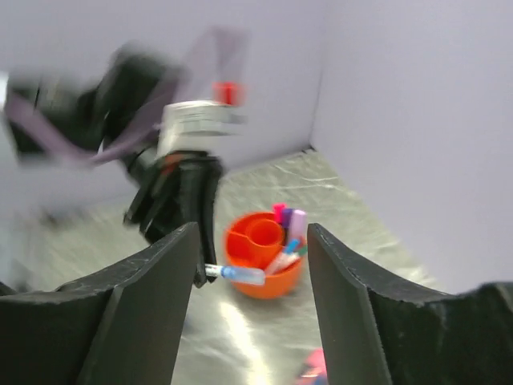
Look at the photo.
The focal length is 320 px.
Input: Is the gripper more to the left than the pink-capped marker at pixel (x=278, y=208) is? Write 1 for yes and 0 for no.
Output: 1
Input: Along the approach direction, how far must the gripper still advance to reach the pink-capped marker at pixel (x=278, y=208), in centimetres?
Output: Roughly 27.4 centimetres.
